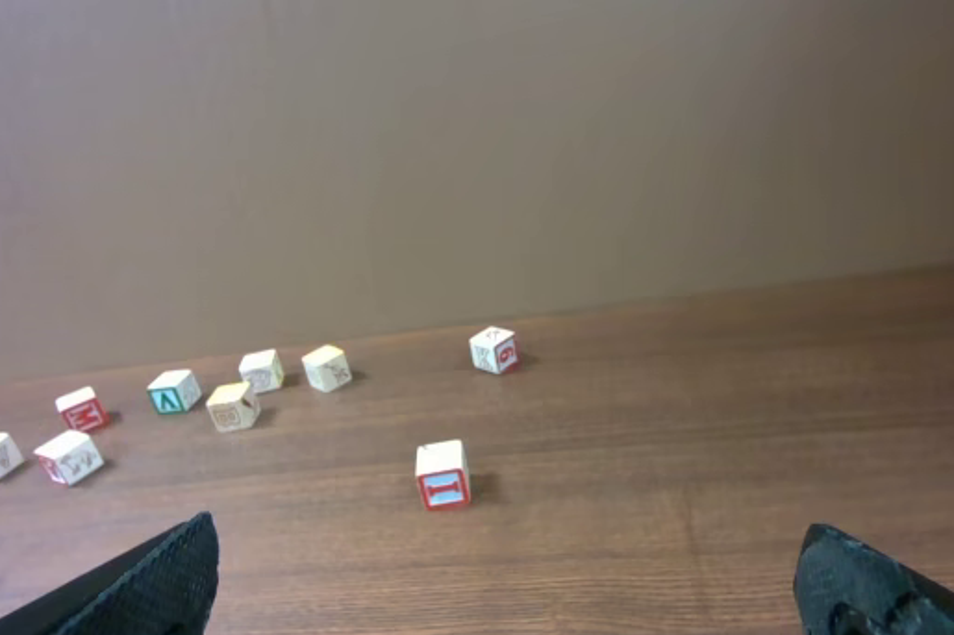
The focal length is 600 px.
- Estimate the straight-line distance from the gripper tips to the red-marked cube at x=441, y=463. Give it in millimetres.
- roughly 295 mm
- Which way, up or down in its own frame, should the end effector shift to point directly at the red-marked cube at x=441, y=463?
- down
